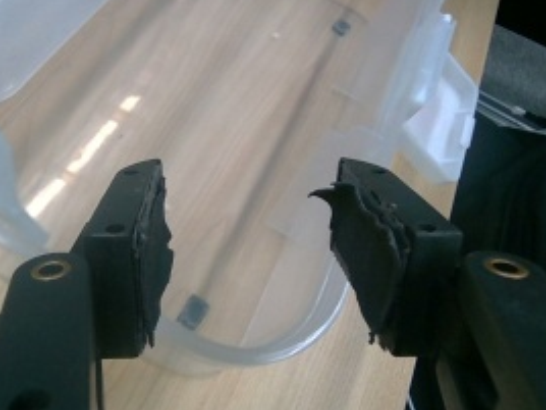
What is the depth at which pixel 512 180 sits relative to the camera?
1.162ft

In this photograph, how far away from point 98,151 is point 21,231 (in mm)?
136

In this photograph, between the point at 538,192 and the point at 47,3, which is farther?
the point at 538,192

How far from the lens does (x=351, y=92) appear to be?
32.2 centimetres

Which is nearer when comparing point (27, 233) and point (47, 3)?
point (27, 233)

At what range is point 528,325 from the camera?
0.065m

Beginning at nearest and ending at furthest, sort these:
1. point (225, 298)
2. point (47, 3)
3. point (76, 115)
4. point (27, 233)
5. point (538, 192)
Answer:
point (27, 233), point (225, 298), point (76, 115), point (47, 3), point (538, 192)

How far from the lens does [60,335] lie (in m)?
0.058

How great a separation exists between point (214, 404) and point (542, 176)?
281 mm

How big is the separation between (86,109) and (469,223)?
0.907 feet

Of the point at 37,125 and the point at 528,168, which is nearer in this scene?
the point at 37,125

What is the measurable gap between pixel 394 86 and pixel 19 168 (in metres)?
0.195

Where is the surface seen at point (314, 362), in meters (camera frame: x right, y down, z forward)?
(0.020, 0.080, 0.228)

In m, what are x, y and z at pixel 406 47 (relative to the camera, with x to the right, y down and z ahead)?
(0.062, -0.074, 0.216)

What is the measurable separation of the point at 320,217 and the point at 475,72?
20.3 cm

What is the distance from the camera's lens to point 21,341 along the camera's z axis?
5.6cm

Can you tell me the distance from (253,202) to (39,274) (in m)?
0.190

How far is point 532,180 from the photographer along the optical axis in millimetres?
343

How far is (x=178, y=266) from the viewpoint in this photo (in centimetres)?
22.9

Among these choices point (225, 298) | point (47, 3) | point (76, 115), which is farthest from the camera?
point (47, 3)

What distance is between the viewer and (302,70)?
1.046 feet

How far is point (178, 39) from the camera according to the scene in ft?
0.980

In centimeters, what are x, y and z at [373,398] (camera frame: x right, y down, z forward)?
(5.0, 9.7, 22.9)
